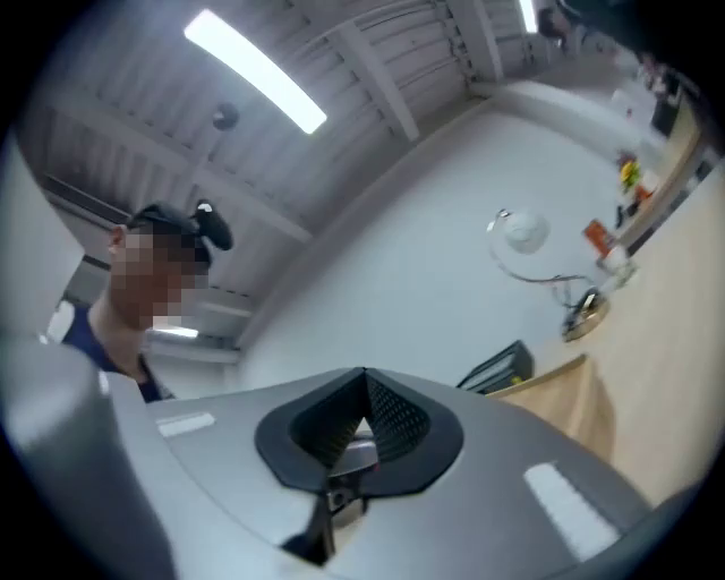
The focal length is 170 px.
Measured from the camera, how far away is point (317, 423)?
0.213 ft

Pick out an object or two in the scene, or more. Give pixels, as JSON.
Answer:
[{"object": "lamp", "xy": [522, 236]}, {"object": "black case", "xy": [499, 368]}]

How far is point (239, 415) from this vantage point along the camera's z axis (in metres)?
0.049

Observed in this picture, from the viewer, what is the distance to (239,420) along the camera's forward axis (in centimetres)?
4.6

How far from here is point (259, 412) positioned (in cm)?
5.3

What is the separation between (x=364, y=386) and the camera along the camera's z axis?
9.6 centimetres

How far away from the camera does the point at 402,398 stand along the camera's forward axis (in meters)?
0.070

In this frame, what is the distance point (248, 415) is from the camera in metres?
0.050
